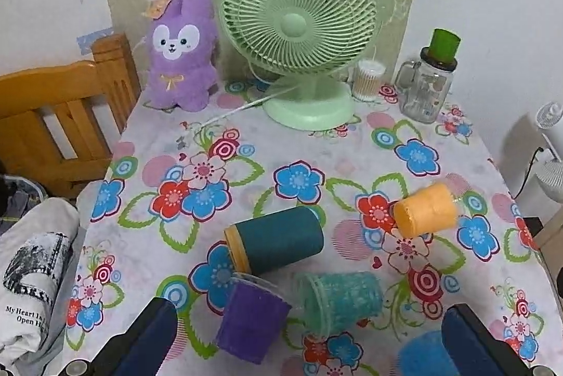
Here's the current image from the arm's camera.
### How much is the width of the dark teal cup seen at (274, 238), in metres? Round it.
0.06 metres

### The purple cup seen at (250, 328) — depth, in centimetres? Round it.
29 centimetres

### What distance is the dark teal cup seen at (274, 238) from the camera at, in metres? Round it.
0.36 metres

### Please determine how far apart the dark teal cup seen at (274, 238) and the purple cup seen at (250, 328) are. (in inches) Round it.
4 inches

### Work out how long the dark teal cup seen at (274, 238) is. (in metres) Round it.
0.11 metres

